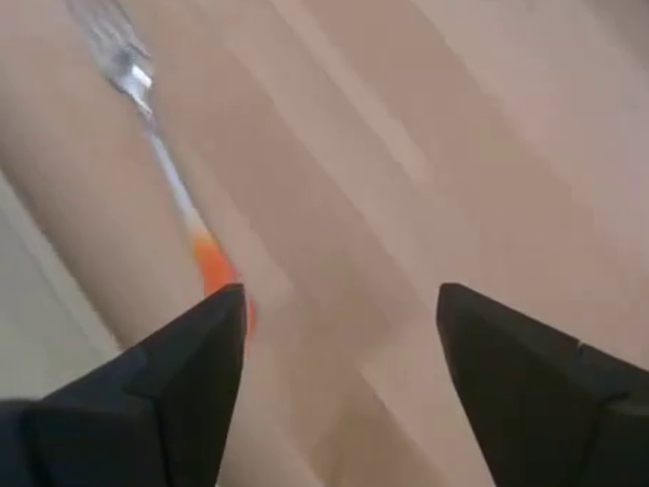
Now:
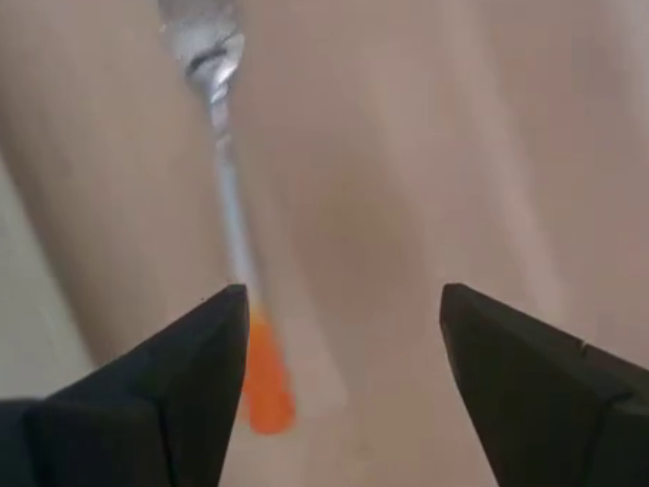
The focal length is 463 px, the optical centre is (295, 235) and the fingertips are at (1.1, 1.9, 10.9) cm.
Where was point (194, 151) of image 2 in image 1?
[132, 135]
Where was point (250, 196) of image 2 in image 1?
[179, 153]
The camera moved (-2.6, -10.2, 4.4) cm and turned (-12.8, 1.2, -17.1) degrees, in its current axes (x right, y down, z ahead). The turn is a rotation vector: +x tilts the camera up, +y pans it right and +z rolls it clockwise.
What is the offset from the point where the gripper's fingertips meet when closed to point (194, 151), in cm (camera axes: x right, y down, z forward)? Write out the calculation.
Match in image 1: (132, 135)
Lens distortion: small
Corrected for the turn = (132, 135) rotated by (12.8, -1.2, 17.1) degrees = (162, -32)
Disparity in y = -32 - 151 = -183 px
Pixels from centre = -32 - 235 = -267 px
Depth = (focal length * move down - pixels from centre * move ahead) / disparity = (463 * (-10.2) - (-267) * 4.4) / (-183) = (-4722.6 - (-1174.8)) / (-183) = -3547.8 / (-183) = 19.4 cm
Right of the camera = (x - centre x) * depth / focal length = (194 - 295) * 19.4 / 463 = -4.2 cm
Down from the camera = (y - centre y) * depth / focal length = (151 - 235) * 19.4 / 463 = -3.5 cm
From the fingertips = (right, down, depth) - fingertips = (-4.2, -3.5, 19.4) - (1.1, 1.9, 10.9) = (-5.3, -5.4, 8.5) cm
Between the fingers? no
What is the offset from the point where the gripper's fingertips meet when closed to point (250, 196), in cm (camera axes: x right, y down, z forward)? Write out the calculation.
Match in image 1: (179, 153)
Lens distortion: small
Corrected for the turn = (179, 153) rotated by (12.8, -1.2, 17.1) degrees = (207, 5)
Disparity in y = 5 - 196 = -191 px
Pixels from centre = 5 - 235 = -230 px
Depth = (focal length * move down - pixels from centre * move ahead) / disparity = (463 * (-10.2) - (-230) * 4.4) / (-191) = (-4722.6 - (-1012)) / (-191) = -3710.6 / (-191) = 19.4 cm
Right of the camera = (x - centre x) * depth / focal length = (250 - 295) * 19.4 / 463 = -1.9 cm
Down from the camera = (y - centre y) * depth / focal length = (196 - 235) * 19.4 / 463 = -1.6 cm
From the fingertips = (right, down, depth) - fingertips = (-1.9, -1.6, 19.4) - (1.1, 1.9, 10.9) = (-3.0, -3.5, 8.5) cm
Between the fingers? no
